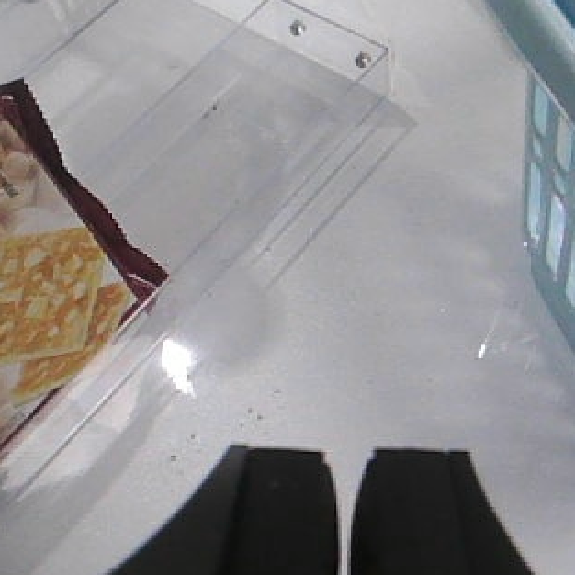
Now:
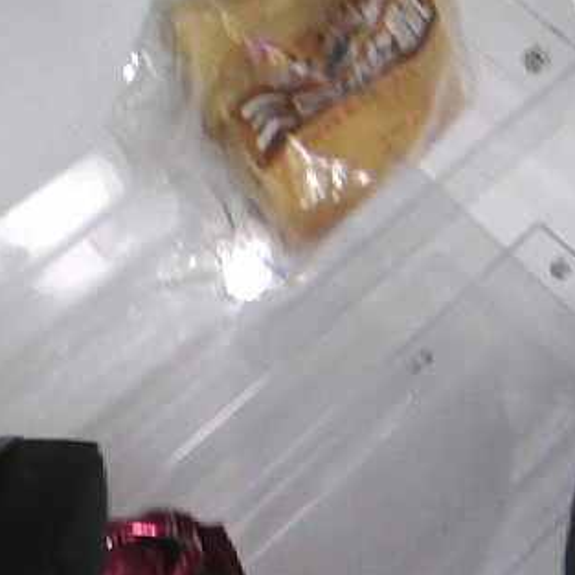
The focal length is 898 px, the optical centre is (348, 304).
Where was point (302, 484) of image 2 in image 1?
[129, 197]
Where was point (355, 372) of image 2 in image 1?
[161, 125]
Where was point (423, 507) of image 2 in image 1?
[221, 195]
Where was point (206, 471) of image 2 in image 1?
hidden
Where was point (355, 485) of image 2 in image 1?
[169, 191]
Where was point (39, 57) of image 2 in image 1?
out of view
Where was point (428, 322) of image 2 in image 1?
[212, 87]
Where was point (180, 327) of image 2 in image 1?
hidden
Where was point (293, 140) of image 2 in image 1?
out of view
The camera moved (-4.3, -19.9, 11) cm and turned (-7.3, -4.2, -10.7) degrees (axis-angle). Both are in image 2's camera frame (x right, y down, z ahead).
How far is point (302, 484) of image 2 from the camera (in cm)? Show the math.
Same point in image 1: (129, 197)
Lens distortion: small
With the camera's turn undone = (129, 197) rotated by (7.3, 4.2, 10.7) degrees = (227, 48)
Shift in y = 48 − 484 = -436 px
Pixels from centre = 48 − 304 = -256 px
Depth = (focal length × move down − pixels from centre × move ahead) ÷ shift = (898 × (-19.9) − (-256) × 11) ÷ (-436) = (-17870.2 − (-2816)) ÷ (-436) = -15054.2 ÷ (-436) = 34.5 cm
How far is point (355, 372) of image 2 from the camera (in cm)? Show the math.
Same point in image 1: (161, 125)
Lens distortion: small
With the camera's turn undone = (161, 125) rotated by (7.3, 4.2, 10.7) degrees = (271, -21)
Shift in y = -21 − 372 = -393 px
Pixels from centre = -21 − 304 = -325 px
Depth = (focal length × move down − pixels from centre × move ahead) ÷ shift = (898 × (-19.9) − (-325) × 11) ÷ (-393) = (-17870.2 − (-3575)) ÷ (-393) = -14295.2 ÷ (-393) = 36.4 cm
